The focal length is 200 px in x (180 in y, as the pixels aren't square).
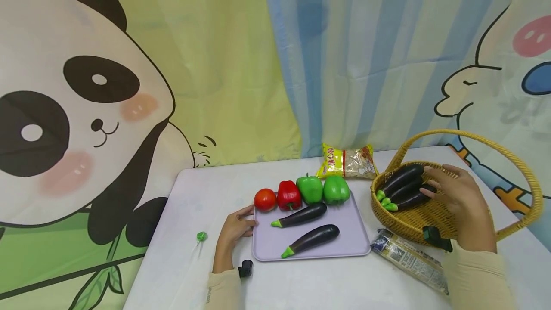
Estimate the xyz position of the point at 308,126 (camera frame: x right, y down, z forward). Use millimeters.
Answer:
(98, -100, 629)

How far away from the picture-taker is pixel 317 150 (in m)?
0.731

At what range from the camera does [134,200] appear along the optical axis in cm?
55.6

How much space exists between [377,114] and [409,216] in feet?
1.108

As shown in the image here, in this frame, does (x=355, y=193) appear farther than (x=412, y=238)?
Yes

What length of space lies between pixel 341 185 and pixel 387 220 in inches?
5.68

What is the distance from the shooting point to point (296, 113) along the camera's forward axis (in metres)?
0.588

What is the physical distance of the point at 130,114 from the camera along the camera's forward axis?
53.0 centimetres

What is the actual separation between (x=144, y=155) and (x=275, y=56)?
1.572 feet

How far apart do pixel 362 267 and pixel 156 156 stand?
2.173ft

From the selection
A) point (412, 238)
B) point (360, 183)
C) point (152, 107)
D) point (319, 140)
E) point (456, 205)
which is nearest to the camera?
point (456, 205)

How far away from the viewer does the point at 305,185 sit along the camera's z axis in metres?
0.568

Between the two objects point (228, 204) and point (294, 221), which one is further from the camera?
point (228, 204)

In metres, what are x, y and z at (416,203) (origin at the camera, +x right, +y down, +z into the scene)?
(0.395, 0.151, 0.576)

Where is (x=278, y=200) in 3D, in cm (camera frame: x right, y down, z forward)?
(0.2, 14.5, 58.3)

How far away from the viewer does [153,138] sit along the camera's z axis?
617mm

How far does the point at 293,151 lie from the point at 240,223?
1.061ft

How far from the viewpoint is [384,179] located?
0.577 meters

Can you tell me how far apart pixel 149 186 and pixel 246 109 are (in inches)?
15.23

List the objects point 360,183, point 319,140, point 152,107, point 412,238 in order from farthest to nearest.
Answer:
point 319,140
point 360,183
point 152,107
point 412,238

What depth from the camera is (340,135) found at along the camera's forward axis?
0.676m

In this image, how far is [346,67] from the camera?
0.489 metres

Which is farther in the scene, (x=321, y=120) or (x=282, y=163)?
(x=282, y=163)
